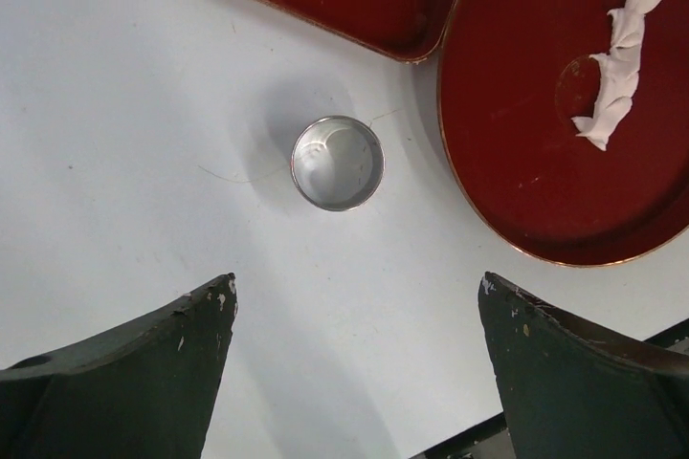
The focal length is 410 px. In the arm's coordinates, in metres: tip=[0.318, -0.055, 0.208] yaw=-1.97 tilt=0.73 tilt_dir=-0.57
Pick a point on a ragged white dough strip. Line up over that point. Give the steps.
Ragged white dough strip: at (618, 64)
Where the gripper would land: (322, 217)
Error right in the image ≈ 0.257 m
Error up in the image ≈ 0.128 m
Image right, in the arm's axes = (cos(yaw), sin(yaw)) = (cos(-1.97), sin(-1.97)) = (-0.389, -0.921)
Image up, in the arm's axes = (-sin(yaw), cos(yaw)) = (0.921, -0.389)
Move = error right × image right + error up × image up = 0.257 × (-0.389, -0.921) + 0.128 × (0.921, -0.389) = (0.018, -0.286) m
Target = tip + move = (0.318, -0.055) + (0.018, -0.286) = (0.336, -0.341) m
Distance to move = √(0.018² + (-0.286)²) = 0.287 m
Lined up before moving (within 0.02 m)? 0.287 ≥ 0.02, so no
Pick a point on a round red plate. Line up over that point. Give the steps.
Round red plate: at (587, 206)
Where the gripper would land: (322, 217)
Error right in the image ≈ 0.245 m
Error up in the image ≈ 0.004 m
Image right, in the arm's axes = (cos(yaw), sin(yaw)) = (cos(-1.97), sin(-1.97)) = (-0.389, -0.921)
Image up, in the arm's axes = (-sin(yaw), cos(yaw)) = (0.921, -0.389)
Move = error right × image right + error up × image up = 0.245 × (-0.389, -0.921) + 0.004 × (0.921, -0.389) = (-0.092, -0.227) m
Target = tip + move = (0.318, -0.055) + (-0.092, -0.227) = (0.226, -0.282) m
Distance to move = √((-0.092)² + (-0.227)²) = 0.245 m
Lined up before moving (within 0.02 m)? 0.245 ≥ 0.02, so no
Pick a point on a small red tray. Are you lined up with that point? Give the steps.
Small red tray: at (395, 26)
Where the gripper would land: (322, 217)
Error right in the image ≈ 0.060 m
Error up in the image ≈ 0.152 m
Image right, in the arm's axes = (cos(yaw), sin(yaw)) = (cos(-1.97), sin(-1.97)) = (-0.389, -0.921)
Image up, in the arm's axes = (-sin(yaw), cos(yaw)) = (0.921, -0.389)
Move = error right × image right + error up × image up = 0.060 × (-0.389, -0.921) + 0.152 × (0.921, -0.389) = (0.117, -0.114) m
Target = tip + move = (0.318, -0.055) + (0.117, -0.114) = (0.435, -0.169) m
Distance to move = √(0.117² + (-0.114)²) = 0.163 m
Lined up (within 0.02 m)? 0.163 ≥ 0.02, so no
